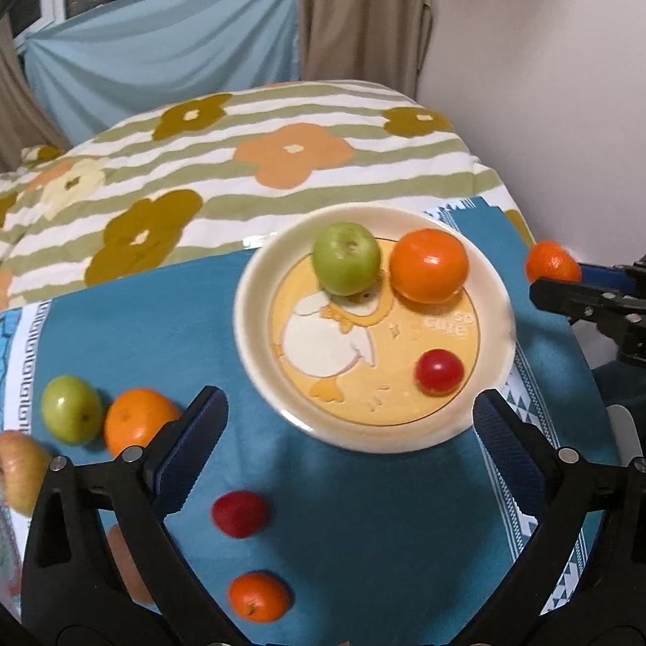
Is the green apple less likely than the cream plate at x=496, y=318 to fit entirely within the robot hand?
no
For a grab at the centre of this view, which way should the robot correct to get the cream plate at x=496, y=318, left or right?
right
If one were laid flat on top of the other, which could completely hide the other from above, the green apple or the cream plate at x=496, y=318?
the cream plate
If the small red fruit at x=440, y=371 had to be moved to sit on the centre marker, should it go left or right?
left
